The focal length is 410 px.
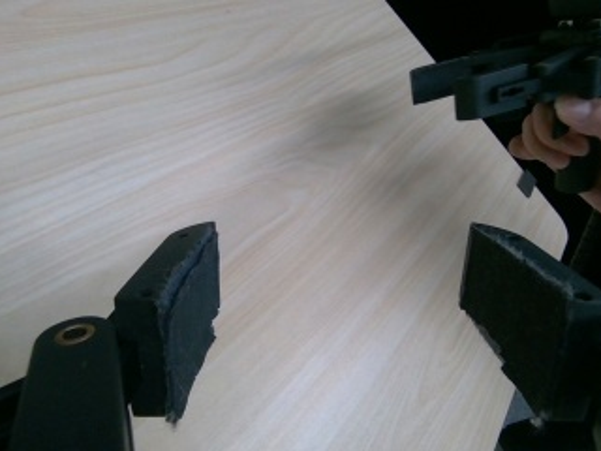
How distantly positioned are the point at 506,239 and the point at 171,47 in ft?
0.930

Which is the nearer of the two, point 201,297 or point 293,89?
point 201,297

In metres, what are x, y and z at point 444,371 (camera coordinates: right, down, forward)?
(0.106, 0.107, 0.297)

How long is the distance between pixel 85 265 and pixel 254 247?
9.6cm

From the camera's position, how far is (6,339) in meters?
0.178

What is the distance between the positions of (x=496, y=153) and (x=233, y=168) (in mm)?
350

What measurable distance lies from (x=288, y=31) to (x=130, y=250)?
26.0cm

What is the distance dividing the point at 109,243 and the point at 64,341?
0.548 ft

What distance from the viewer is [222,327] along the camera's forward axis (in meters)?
0.228

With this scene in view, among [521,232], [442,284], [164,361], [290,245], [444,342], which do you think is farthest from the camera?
[521,232]

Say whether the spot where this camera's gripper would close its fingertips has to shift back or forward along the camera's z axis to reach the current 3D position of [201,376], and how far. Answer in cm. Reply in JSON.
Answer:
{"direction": "forward", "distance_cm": 9.9}

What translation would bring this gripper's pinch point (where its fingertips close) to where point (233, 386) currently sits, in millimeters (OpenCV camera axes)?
(-47, 78, 105)

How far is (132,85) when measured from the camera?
0.870 feet

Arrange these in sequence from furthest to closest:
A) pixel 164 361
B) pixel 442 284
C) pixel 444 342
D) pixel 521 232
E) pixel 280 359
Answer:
pixel 521 232, pixel 442 284, pixel 444 342, pixel 280 359, pixel 164 361

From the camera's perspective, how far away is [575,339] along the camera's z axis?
0.066 m

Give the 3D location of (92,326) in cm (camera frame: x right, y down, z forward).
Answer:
(-3.4, 1.6, 6.6)

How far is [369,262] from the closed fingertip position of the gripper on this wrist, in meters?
0.197

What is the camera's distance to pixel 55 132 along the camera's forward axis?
0.227 m

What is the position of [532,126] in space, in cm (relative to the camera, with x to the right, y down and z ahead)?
(16.5, -7.0, 28.5)

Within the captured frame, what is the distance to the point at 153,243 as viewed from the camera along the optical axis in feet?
0.750

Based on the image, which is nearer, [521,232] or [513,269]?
[513,269]

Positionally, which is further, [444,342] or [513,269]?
[444,342]

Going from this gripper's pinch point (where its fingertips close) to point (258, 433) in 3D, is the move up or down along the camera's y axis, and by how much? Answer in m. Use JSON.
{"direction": "down", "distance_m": 0.102}

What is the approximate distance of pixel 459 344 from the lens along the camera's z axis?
31.7cm

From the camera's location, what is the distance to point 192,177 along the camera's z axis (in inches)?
10.19

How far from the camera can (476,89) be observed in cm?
21.8

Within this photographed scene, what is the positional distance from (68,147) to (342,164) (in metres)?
0.196
